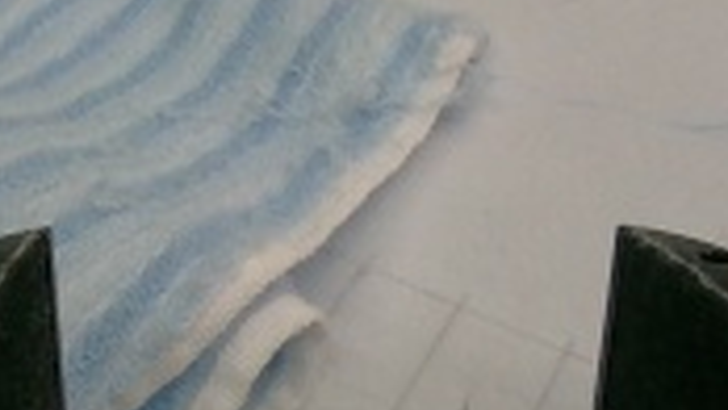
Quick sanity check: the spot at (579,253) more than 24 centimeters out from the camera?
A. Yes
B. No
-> B
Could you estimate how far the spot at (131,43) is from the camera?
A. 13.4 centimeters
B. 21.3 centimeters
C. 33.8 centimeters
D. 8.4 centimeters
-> B
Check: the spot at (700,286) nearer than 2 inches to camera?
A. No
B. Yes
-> A
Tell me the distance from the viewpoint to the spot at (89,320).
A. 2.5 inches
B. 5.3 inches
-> B
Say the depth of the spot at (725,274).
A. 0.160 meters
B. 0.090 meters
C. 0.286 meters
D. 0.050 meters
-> B
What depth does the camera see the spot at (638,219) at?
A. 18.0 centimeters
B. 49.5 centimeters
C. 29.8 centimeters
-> A
